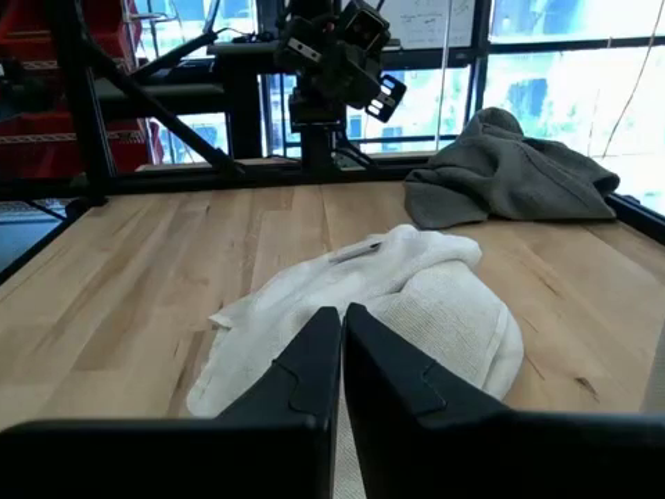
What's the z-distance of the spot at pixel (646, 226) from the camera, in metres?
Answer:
0.551 metres
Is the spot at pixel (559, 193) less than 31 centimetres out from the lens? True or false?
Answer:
false
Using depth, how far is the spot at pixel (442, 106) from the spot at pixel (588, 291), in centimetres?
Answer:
311.6 centimetres
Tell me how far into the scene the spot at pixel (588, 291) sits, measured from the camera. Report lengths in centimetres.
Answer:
43.4 centimetres
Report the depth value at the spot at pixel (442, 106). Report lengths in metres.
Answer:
3.305 metres
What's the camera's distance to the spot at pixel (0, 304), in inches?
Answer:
16.7 inches
